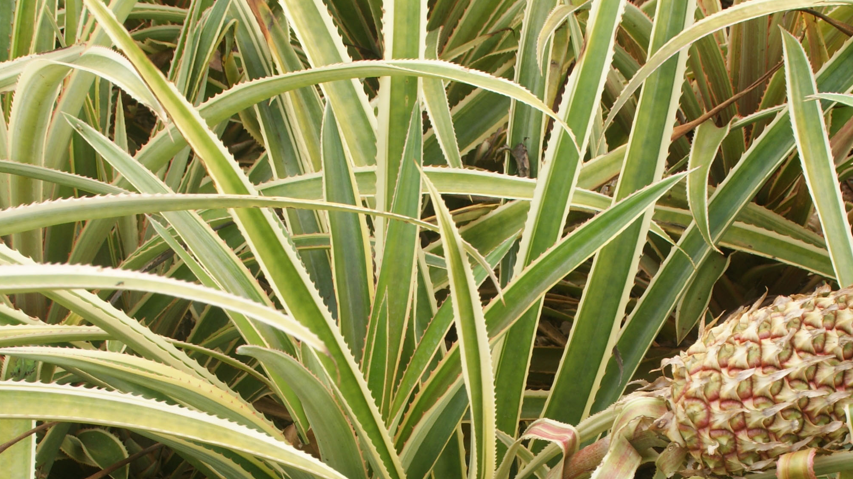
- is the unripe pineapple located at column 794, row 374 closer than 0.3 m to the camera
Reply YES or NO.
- NO
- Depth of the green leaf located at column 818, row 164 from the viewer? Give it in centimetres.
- I'd say 78.4 cm.
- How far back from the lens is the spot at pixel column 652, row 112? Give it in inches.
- Somewhere near 32.2 in.
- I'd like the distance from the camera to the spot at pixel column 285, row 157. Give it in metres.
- 0.923 m or so.
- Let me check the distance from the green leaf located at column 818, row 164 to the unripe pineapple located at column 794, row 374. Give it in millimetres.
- approx 180 mm
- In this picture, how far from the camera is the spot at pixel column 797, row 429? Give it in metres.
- The camera is 0.671 m from the spot at pixel column 797, row 429.
